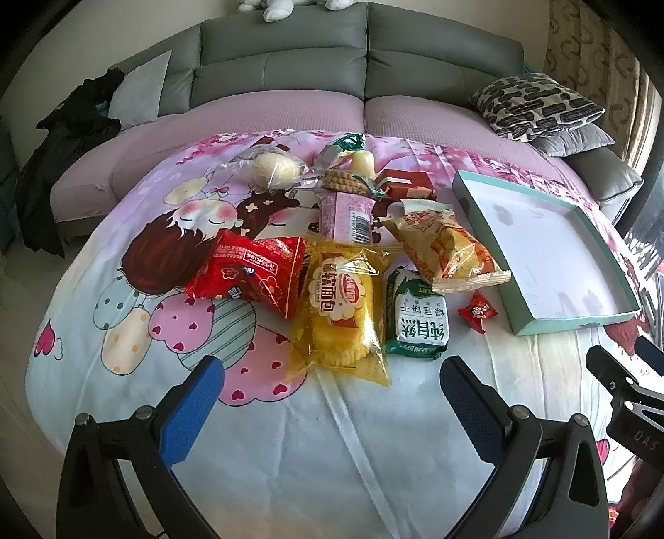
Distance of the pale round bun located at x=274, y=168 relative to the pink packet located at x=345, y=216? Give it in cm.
Straight line: 11.4 centimetres.
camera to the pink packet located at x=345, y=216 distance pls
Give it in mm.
Maybe 216 millimetres.
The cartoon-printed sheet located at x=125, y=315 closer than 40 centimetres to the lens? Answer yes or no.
yes
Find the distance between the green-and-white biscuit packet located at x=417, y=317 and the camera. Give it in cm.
Estimated at 17.0 centimetres.
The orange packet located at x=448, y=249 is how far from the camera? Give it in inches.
6.2 inches or so.
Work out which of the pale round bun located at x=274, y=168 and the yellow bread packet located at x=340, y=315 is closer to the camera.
Pretty sure it's the yellow bread packet.
